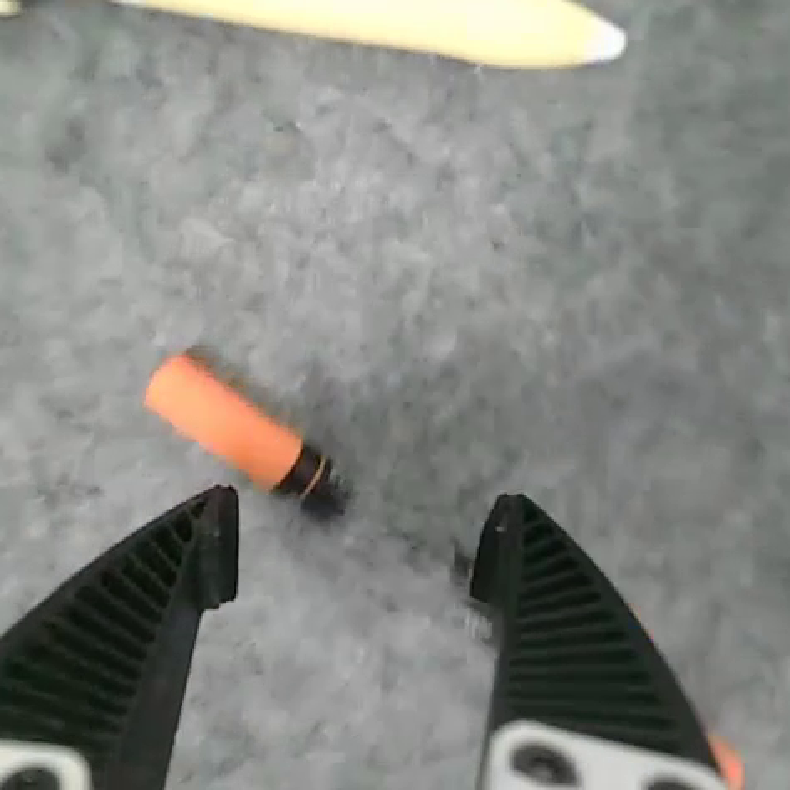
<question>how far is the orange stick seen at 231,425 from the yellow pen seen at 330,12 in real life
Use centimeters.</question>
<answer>Going straight from the yellow pen seen at 330,12 to the orange stick seen at 231,425 covers 6.4 centimeters.</answer>
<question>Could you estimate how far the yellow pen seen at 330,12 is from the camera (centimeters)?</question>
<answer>The yellow pen seen at 330,12 sits 10.9 centimeters from the camera.</answer>
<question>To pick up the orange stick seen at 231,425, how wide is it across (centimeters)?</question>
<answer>A gripper closing on the orange stick seen at 231,425 needs an opening of about 1.0 centimeters.</answer>
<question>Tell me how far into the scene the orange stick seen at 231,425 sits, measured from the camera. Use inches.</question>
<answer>The range from the camera to the orange stick seen at 231,425 is 4.9 inches.</answer>
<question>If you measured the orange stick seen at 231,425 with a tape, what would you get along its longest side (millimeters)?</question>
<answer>Physically, the orange stick seen at 231,425 is about 42 millimeters in length.</answer>
